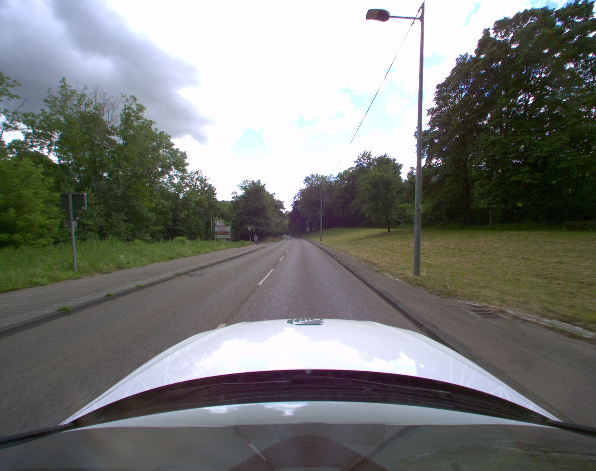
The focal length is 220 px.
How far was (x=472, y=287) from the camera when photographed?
5.45 m

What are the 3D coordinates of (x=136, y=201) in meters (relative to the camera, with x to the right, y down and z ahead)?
(-23.73, -4.63, 31.85)

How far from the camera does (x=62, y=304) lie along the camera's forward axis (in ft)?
15.6

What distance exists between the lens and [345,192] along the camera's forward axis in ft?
220

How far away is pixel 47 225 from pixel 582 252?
3099 centimetres

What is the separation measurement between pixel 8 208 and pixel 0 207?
38 cm

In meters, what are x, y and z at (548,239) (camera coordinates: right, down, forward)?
(11.92, 0.23, 10.79)

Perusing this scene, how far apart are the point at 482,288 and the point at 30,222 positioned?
2670 cm

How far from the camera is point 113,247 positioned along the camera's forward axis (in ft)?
45.6

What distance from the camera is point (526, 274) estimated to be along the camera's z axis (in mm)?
6013

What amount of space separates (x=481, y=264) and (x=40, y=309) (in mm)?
11660

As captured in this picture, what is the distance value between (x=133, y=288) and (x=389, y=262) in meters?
9.03

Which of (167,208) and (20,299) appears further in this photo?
(167,208)

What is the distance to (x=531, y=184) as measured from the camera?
18.2 metres

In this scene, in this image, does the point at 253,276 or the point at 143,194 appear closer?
the point at 253,276

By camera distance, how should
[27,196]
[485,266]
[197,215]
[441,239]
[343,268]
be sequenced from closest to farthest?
[485,266] → [343,268] → [441,239] → [27,196] → [197,215]

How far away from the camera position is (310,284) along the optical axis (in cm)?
683

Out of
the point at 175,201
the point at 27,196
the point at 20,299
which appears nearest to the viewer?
the point at 20,299

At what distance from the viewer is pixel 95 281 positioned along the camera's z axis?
6.95m

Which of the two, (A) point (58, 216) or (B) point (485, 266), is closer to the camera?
(B) point (485, 266)

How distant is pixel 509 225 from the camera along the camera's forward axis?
20666 millimetres

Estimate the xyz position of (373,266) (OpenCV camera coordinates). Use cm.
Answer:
(306, 136, 958)

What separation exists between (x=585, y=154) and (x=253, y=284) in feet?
74.9
